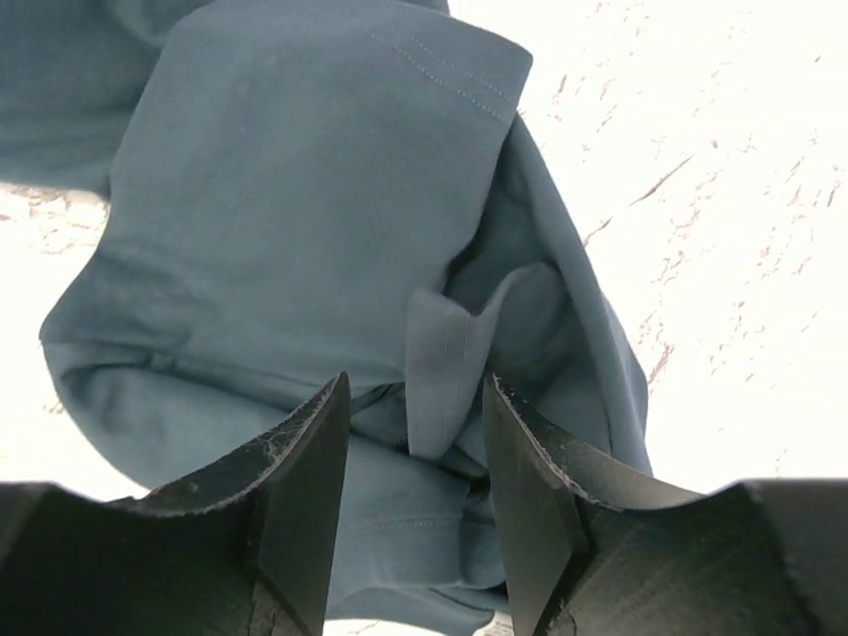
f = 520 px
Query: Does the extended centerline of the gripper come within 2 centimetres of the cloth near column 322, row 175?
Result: no
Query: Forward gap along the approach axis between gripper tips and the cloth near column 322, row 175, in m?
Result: ~0.078 metres
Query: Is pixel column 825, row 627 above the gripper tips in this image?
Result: no
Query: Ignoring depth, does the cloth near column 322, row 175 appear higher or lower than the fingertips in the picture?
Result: higher
